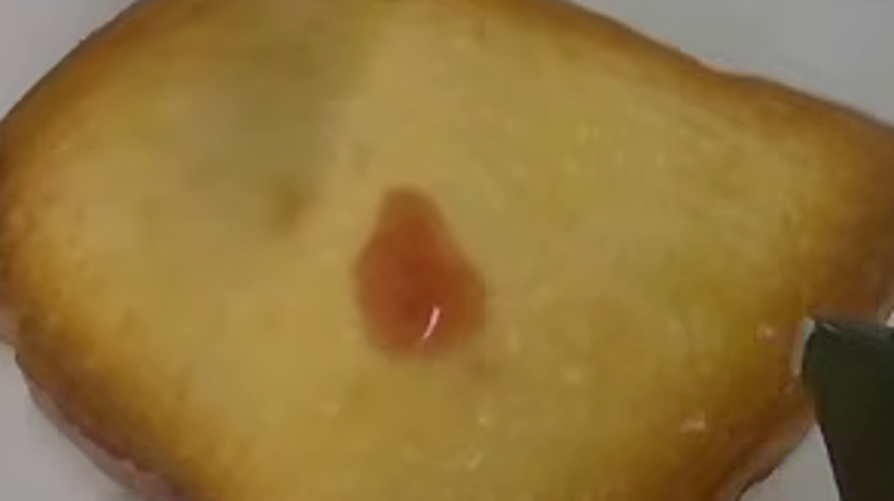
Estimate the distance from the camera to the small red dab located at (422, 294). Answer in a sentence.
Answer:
From the lens, the small red dab located at (422, 294) is about 16.7 centimeters away.
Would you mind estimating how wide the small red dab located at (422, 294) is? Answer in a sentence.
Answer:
Edge to edge, the small red dab located at (422, 294) spans 1.6 centimeters.
